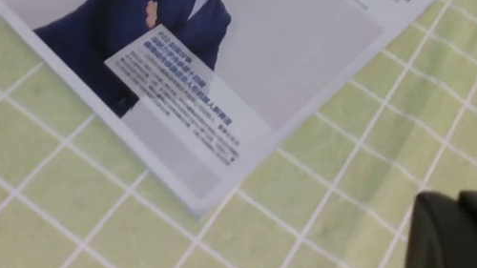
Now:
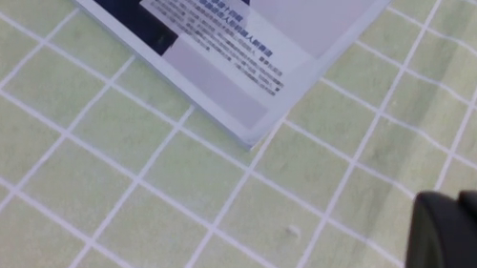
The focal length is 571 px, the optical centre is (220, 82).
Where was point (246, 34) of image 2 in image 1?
[207, 101]
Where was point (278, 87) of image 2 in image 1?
[233, 156]
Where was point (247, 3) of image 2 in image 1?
[212, 68]
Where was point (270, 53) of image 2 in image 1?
[229, 122]
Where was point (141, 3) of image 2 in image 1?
[106, 62]
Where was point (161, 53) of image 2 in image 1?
[121, 115]
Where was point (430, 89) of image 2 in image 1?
[384, 166]
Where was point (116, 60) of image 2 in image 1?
[75, 119]
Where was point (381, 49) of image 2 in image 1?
[339, 122]
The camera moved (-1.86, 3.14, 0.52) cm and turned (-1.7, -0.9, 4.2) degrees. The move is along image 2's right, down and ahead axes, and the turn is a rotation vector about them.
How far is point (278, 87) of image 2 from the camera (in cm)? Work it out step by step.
Same point in image 1: (233, 156)
Lens distortion: small
Without the rotation = (233, 156) rotated by (1.7, 0.9, -4.2) degrees = (247, 137)
Shift in y = 137 − 87 = 50 px
Pixels from centre = 137 − 82 = 55 px
Depth = (focal length × move down − pixels from centre × move ahead) ÷ shift = (571 × 3.14 − 55 × 0.52) ÷ 50 = (1792.94 − 28.6) ÷ 50 = 1764.34 ÷ 50 = 35.3 cm
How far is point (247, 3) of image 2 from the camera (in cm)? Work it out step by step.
Same point in image 1: (212, 68)
Lens distortion: small
Without the rotation = (212, 68) rotated by (1.7, 0.9, -4.2) degrees = (219, 51)
Shift in y = 51 − 3 = 48 px
Pixels from centre = 51 − 82 = -31 px
Depth = (focal length × move down − pixels from centre × move ahead) ÷ shift = (571 × 3.14 − (-31) × 0.52) ÷ 48 = (1792.94 − (-16.12)) ÷ 48 = 1809.06 ÷ 48 = 37.7 cm
